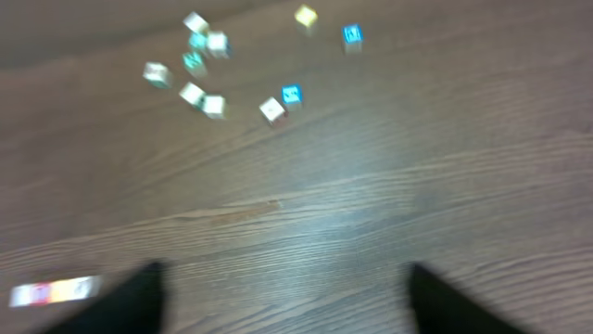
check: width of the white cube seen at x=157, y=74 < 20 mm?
no
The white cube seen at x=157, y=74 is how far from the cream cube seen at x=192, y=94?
approx. 80 mm
